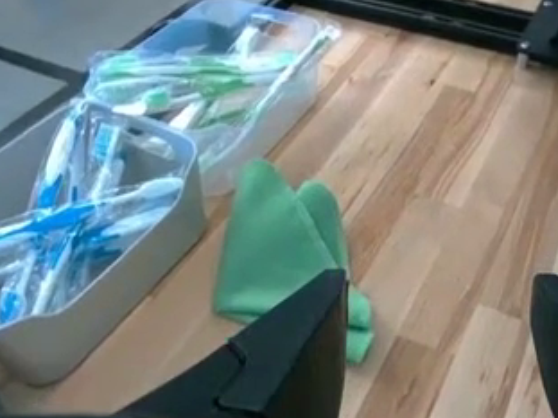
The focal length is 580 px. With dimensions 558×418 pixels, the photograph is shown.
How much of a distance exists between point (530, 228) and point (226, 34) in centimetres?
38.4

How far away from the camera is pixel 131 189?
1.497 feet

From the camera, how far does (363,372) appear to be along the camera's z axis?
399 mm

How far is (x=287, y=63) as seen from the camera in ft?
1.869

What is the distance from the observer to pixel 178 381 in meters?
0.069

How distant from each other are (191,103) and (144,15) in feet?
7.622

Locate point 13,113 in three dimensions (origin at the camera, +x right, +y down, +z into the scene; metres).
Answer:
(-0.916, -0.336, 2.235)

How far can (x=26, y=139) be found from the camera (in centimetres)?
50.0

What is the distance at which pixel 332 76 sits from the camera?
653mm

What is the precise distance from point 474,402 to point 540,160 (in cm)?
26.0

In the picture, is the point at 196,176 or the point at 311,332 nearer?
the point at 311,332

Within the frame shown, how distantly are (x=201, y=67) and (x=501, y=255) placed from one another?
31.8 cm

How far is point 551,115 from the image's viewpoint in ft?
1.851

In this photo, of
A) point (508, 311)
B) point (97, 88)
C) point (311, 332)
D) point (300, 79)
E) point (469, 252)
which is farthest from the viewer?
point (300, 79)

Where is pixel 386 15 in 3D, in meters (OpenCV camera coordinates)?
(0.135, -0.243, 0.715)

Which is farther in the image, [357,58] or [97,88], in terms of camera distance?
[357,58]

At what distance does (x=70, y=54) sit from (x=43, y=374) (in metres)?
2.308

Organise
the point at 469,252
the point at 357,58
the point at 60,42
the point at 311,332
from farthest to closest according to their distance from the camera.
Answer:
the point at 60,42 > the point at 357,58 > the point at 469,252 > the point at 311,332

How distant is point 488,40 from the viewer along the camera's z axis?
657 millimetres

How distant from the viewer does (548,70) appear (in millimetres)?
617

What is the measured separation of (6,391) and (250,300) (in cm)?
16.8

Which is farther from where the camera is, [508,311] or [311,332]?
[508,311]

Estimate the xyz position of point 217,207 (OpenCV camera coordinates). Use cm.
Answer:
(-5.1, -0.2, 52.7)
